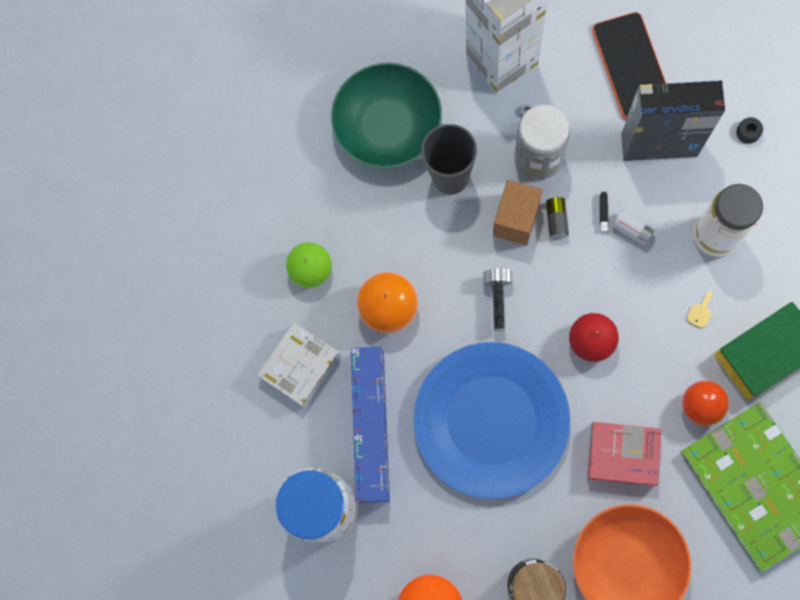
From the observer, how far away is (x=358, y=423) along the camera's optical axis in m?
1.369

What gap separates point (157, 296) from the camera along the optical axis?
1469mm

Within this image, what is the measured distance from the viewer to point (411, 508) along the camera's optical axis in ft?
4.557

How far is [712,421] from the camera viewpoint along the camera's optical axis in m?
1.346

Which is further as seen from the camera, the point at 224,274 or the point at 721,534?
the point at 224,274

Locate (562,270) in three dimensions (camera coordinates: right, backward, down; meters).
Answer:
(0.215, -1.441, -0.039)

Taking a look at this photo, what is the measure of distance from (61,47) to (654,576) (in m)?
1.083

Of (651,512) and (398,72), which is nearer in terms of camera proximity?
(651,512)

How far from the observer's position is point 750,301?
141.6cm

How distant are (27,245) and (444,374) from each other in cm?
60.0

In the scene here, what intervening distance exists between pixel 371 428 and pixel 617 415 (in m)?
0.316

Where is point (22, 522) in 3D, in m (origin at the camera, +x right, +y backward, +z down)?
(-0.491, -1.417, 0.289)

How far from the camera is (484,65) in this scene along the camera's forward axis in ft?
4.801

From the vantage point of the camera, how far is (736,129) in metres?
1.462

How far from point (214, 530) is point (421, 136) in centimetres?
58.8

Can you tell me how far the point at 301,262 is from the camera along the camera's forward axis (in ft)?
4.623

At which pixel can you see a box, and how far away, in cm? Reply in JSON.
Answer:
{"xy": [672, 120], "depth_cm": 132.5}

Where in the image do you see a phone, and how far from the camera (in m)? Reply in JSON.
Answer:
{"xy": [627, 57], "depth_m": 1.488}
